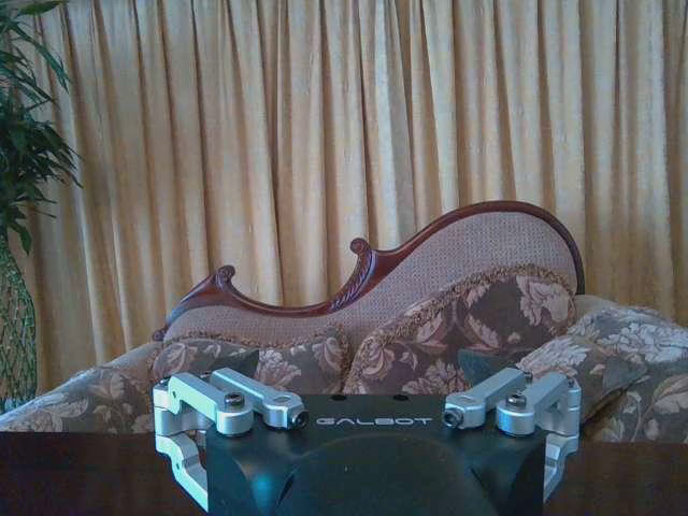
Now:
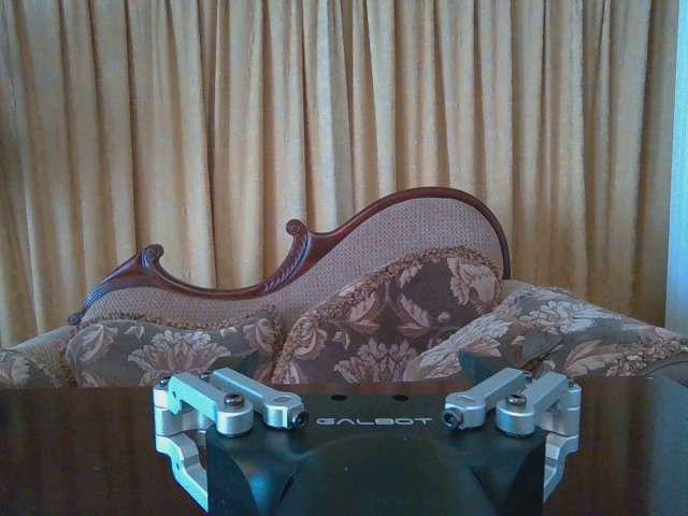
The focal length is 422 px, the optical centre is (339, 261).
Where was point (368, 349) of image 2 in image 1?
[436, 370]
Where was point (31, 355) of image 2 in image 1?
[124, 372]
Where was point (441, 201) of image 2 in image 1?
[508, 215]
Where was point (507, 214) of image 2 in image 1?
[580, 223]
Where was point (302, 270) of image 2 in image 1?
[367, 288]
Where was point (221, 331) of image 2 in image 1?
[291, 350]
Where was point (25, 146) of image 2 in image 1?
[111, 175]
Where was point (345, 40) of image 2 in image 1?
[403, 53]
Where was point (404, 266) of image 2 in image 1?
[471, 285]
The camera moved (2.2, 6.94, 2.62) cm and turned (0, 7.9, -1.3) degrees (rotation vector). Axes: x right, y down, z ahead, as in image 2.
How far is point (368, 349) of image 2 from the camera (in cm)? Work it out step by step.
In image 1: (436, 370)
Lens distortion: small
Corrected for the turn = (436, 370) rotated by (0, -7.9, 1.3) degrees = (374, 369)
Disparity in y = 369 - 349 = 20 px
Pixels from centre = 369 - 261 = 108 px
Depth = (focal length * move down - pixels from centre * move ahead) / disparity = (422 * 6.94 - 108 * 2.62) / 20 = (2928.68 - 282.96) / 20 = 2645.72 / 20 = 132.3 cm
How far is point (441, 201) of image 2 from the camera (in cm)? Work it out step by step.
In image 1: (508, 215)
Lens distortion: small
Corrected for the turn = (508, 215) rotated by (0, -7.9, 1.3) degrees = (445, 220)
Disparity in y = 220 - 201 = 19 px
Pixels from centre = 220 - 261 = -41 px
Depth = (focal length * move down - pixels from centre * move ahead) / disparity = (422 * 6.94 - (-41) * 2.62) / 19 = (2928.68 - (-107.42)) / 19 = 3036.1 / 19 = 159.8 cm
